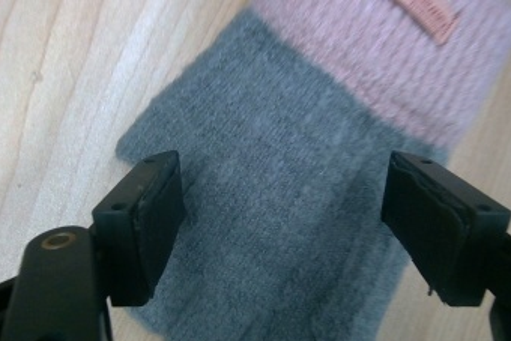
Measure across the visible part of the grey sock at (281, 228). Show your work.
Actual size ≈ 11.7 cm
Edge pixels: (136, 123), (385, 304)
Size in the image = √((385 − 136)² + (304 − 123)²) = 308 px
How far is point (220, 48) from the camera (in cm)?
12.7
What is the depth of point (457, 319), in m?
0.130
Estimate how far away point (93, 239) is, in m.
0.069
